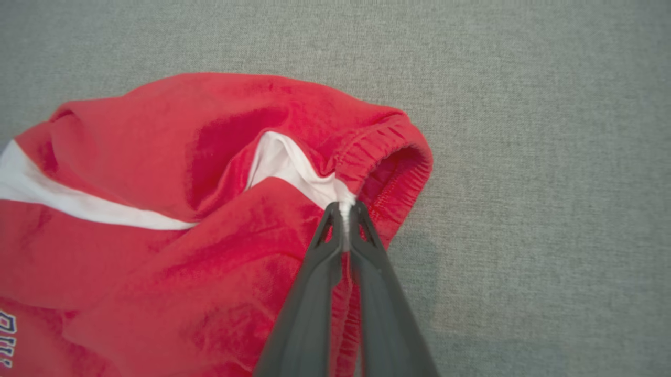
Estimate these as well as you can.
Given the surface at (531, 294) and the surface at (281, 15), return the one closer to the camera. surface at (531, 294)
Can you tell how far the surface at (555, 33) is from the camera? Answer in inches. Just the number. 5.8
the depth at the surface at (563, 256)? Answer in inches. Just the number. 4.9
